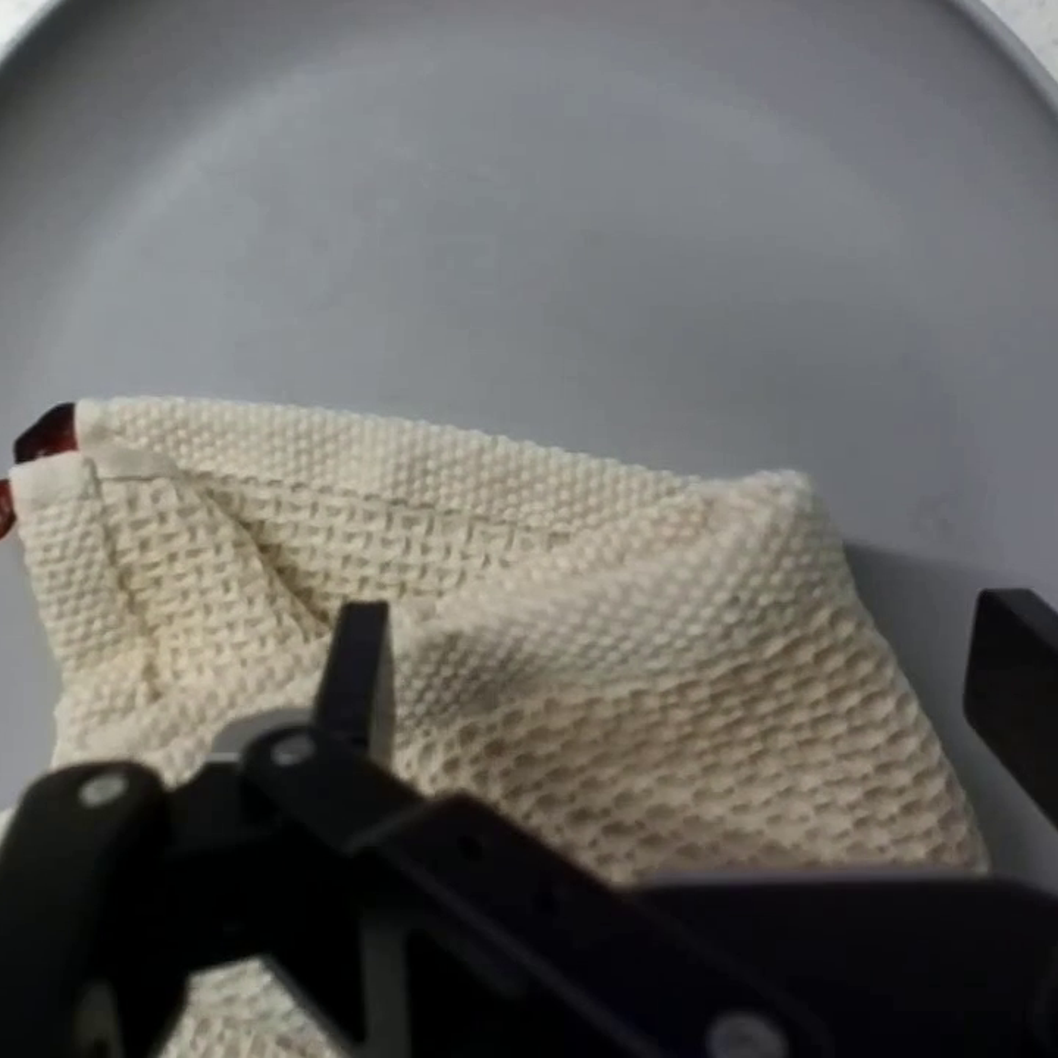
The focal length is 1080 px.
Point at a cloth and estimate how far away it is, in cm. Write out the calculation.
Pixel: (413, 501)
Opposite edges: (33, 587), (917, 706)
Size in pixels = √((917 - 33)² + (706 - 587)²) = 892 px
Physical size ≈ 15.9 cm
Distance = focal length × physical size / size in pixels = 1080 × 15.9 / 892 = 19.3 cm
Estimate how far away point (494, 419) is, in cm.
21.9
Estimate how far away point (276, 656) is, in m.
0.197
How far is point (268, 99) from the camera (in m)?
0.222
